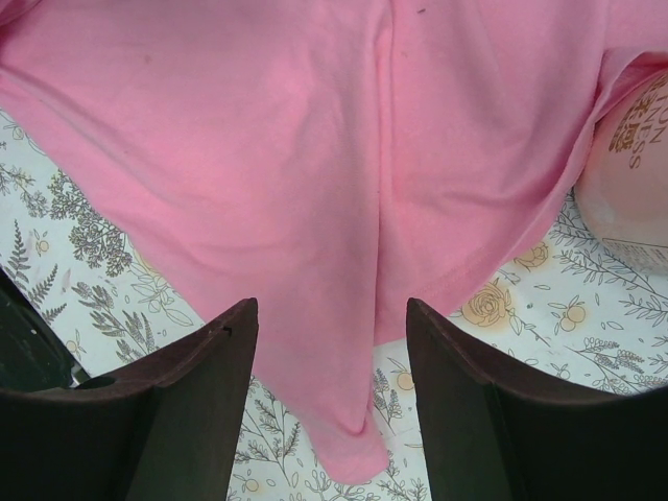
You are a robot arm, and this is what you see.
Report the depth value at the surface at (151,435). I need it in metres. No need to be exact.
0.07 m
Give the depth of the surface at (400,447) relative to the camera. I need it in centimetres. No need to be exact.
26 cm
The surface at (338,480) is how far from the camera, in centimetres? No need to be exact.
25 cm
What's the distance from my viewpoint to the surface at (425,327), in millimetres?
117 mm
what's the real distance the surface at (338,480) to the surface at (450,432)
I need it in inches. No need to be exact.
7 in
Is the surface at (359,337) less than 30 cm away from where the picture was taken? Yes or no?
yes
